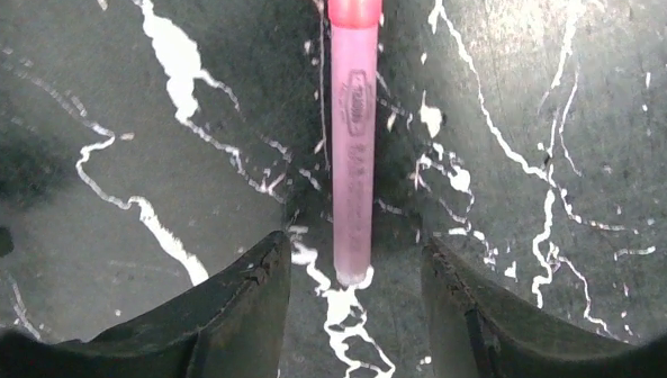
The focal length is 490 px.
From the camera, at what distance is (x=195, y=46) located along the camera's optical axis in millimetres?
125

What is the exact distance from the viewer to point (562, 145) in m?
0.135

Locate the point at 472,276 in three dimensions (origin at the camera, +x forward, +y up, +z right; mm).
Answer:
(104, -19, 30)

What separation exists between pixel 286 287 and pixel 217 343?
6.8 centimetres

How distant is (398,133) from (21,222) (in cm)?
12.1

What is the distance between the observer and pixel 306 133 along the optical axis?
0.137 metres

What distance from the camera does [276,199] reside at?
0.490ft

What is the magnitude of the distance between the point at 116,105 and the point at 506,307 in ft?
0.366

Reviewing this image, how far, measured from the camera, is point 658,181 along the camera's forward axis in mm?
140

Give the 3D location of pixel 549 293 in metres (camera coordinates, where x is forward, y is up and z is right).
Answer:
(0.166, -0.036, 0.076)

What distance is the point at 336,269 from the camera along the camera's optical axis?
14.7 cm

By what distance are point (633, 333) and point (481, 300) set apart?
125mm

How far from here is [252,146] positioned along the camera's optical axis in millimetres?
140

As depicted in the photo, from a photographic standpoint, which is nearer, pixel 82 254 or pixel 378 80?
pixel 378 80

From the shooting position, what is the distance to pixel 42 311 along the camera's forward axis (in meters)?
0.180

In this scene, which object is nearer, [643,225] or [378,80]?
[378,80]

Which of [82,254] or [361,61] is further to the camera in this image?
[82,254]

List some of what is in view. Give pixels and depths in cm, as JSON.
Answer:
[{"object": "slim magenta pen", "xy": [352, 134], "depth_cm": 12.1}]
